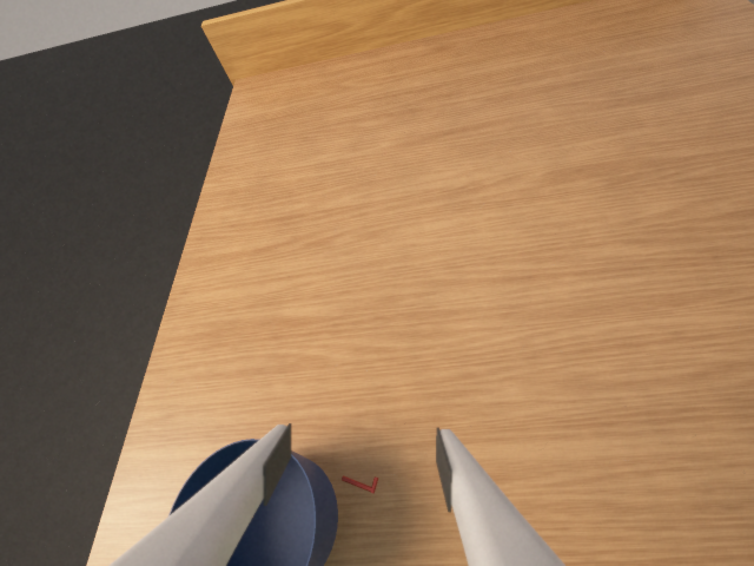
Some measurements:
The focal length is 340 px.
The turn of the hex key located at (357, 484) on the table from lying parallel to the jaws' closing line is 17°.
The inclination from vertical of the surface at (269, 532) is 90°.
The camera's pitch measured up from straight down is 32°.
